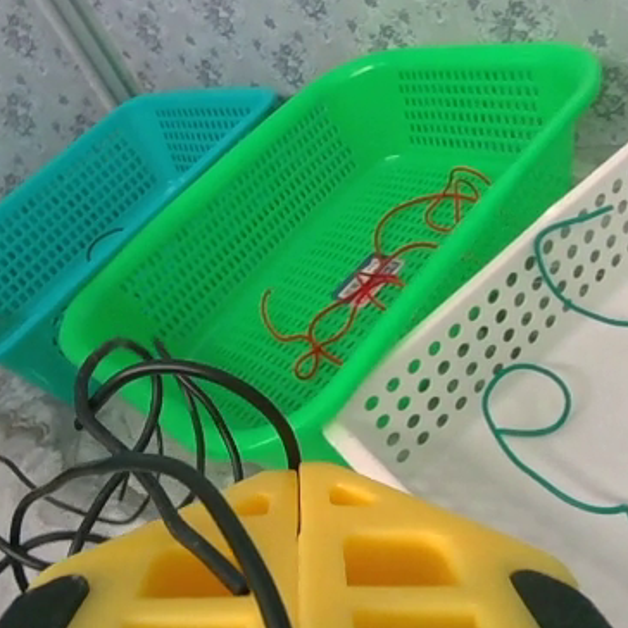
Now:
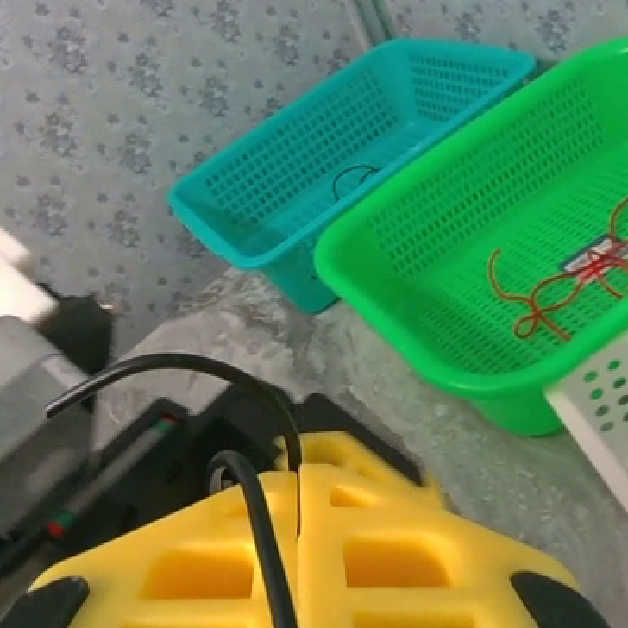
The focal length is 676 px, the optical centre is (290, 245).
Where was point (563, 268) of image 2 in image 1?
[336, 296]
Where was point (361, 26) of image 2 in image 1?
[101, 88]
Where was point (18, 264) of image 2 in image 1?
moved
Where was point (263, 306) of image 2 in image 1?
[24, 408]
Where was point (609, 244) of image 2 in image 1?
[377, 262]
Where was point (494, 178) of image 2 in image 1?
[253, 217]
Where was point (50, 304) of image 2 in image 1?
moved
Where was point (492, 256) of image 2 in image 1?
[264, 298]
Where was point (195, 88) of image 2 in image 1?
out of view
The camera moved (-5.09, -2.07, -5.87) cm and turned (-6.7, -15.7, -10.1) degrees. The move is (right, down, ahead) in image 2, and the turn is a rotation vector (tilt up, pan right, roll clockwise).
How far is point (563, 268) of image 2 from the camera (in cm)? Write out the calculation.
Same point in image 1: (336, 296)
Lens distortion: small
Corrected for the turn = (336, 296) rotated by (6.7, 15.7, 10.1) degrees = (526, 242)
Disparity in x = 526 − 563 = -37 px
Pixels from centre = 526 − 290 = 236 px
Depth = (focal length × move right − pixels from centre × move ahead) / disparity = (676 × (-5.09) − 236 × (-5.87)) / (-37) = (-3440.84 − (-1385.32)) / (-37) = -2055.52 / (-37) = 55.6 cm
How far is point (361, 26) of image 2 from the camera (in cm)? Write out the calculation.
Same point in image 1: (101, 88)
Lens distortion: small
Corrected for the turn = (101, 88) rotated by (6.7, 15.7, 10.1) degrees = (324, -6)
Disparity in x = 324 − 361 = -37 px
Pixels from centre = 324 − 290 = 34 px
Depth = (focal length × move right − pixels from centre × move ahead) / disparity = (676 × (-5.09) − 34 × (-5.87)) / (-37) = (-3440.84 − (-199.58)) / (-37) = -3241.26 / (-37) = 87.6 cm
